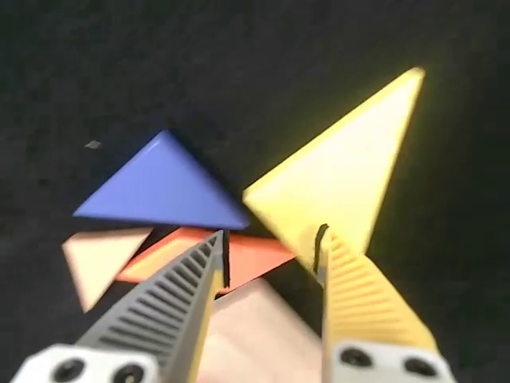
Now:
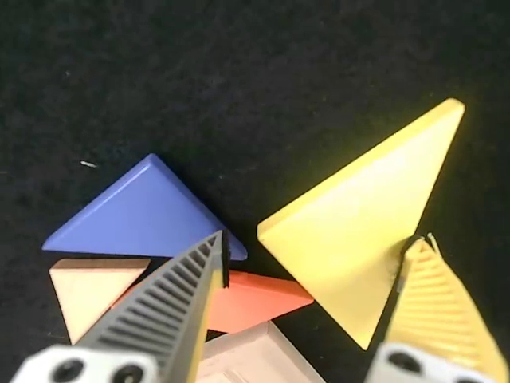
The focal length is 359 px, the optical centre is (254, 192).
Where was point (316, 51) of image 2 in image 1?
[285, 29]
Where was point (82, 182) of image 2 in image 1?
[93, 162]
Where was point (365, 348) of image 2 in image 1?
hidden
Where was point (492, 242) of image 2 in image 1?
[461, 192]
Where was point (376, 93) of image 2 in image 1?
[341, 63]
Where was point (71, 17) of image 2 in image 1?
[75, 16]
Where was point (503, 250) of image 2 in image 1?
[471, 198]
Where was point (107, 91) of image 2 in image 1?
[110, 79]
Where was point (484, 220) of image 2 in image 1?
[450, 171]
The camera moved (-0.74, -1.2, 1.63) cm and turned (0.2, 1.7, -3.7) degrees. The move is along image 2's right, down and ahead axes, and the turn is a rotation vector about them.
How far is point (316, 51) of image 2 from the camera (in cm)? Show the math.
In image 1: (285, 29)
Lens distortion: small
Corrected for the turn = (285, 29) rotated by (-0.2, -1.7, 3.7) degrees = (285, 33)
Parallax in x = 285 - 316 = -31 px
Pixels from centre = 285 - 254 = 31 px
Depth = (focal length · move right - pixels from centre · move ahead) / parallax = (359 · (-0.74) - 31 · 1.63) / (-31) = (-265.66 - 50.53) / (-31) = -316.19 / (-31) = 10.2 cm
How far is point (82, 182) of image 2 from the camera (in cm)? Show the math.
In image 1: (93, 162)
Lens distortion: small
Corrected for the turn = (93, 162) rotated by (-0.2, -1.7, 3.7) degrees = (82, 152)
Parallax in y = 152 - 182 = -30 px
Pixels from centre = 152 - 192 = -40 px
Depth = (focal length · move down - pixels from centre · move ahead) / parallax = (359 · (-1.2) - (-40) · 1.63) / (-30) = (-430.8 - (-65.2)) / (-30) = -365.6 / (-30) = 12.2 cm
